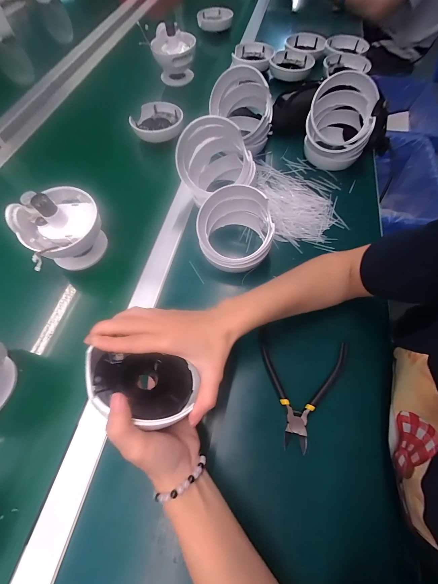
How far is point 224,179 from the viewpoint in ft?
1.645

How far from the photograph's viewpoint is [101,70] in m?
0.600

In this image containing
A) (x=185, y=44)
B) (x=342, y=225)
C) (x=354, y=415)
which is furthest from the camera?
(x=185, y=44)

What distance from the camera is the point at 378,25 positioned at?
86.4 centimetres

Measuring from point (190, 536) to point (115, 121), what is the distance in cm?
89.3

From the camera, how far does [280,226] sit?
0.449 meters

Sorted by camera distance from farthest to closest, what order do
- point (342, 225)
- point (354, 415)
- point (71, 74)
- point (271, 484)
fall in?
1. point (71, 74)
2. point (342, 225)
3. point (354, 415)
4. point (271, 484)

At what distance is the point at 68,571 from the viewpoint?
0.822 ft

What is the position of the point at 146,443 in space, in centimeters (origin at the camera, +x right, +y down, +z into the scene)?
(-5.6, 11.9, 19.4)

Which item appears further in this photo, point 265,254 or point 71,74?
point 71,74

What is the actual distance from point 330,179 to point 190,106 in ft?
1.759

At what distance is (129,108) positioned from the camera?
70.0cm

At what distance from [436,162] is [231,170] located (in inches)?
31.18

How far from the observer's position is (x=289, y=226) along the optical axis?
1.474ft

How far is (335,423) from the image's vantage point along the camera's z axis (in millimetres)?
337

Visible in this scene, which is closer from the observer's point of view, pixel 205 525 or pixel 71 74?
pixel 205 525

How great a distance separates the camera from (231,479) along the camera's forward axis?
0.981ft

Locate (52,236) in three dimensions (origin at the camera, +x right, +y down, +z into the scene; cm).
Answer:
(-25.2, -8.4, 37.7)

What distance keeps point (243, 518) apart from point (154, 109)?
0.769m

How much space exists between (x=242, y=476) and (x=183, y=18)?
1944mm

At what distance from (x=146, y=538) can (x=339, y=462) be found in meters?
0.241

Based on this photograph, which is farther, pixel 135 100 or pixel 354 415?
pixel 135 100

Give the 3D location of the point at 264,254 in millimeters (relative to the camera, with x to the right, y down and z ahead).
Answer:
(71, -59, 388)
